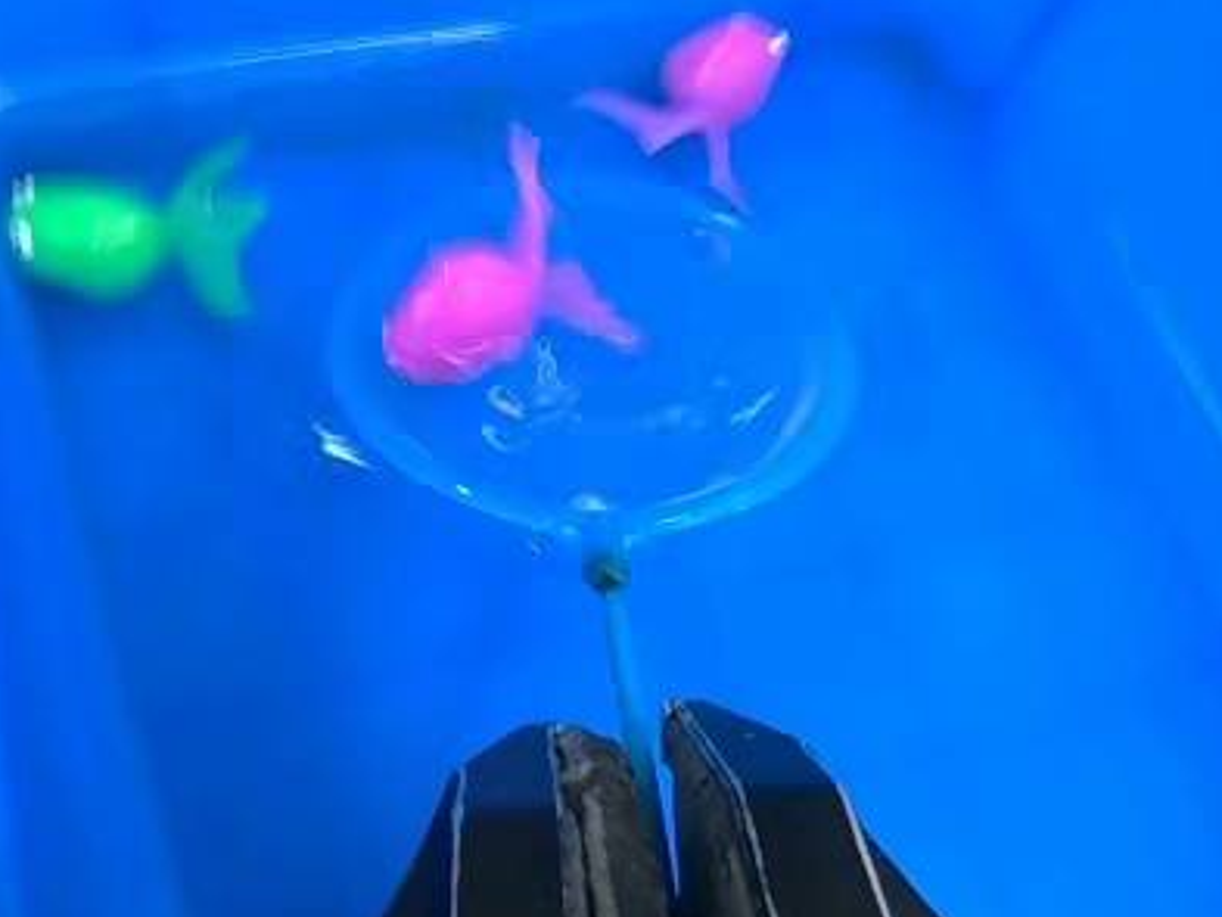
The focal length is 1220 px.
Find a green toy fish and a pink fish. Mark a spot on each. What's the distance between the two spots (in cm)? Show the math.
Green toy fish: pixel (85, 237), depth ~ 17.9 cm
Pink fish: pixel (722, 73), depth ~ 19.7 cm
Difference across the image ~ 10.3 cm
Depth difference = 19.7 - 17.9 = 1.8 cm
Straight-line distance = sqrt(difference across the image**2 + depth difference**2) = sqrt(10.3**2 + 1.8**2) = 10.5 cm
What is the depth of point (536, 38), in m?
0.200
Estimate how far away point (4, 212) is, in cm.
18.3
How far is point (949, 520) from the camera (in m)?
0.185
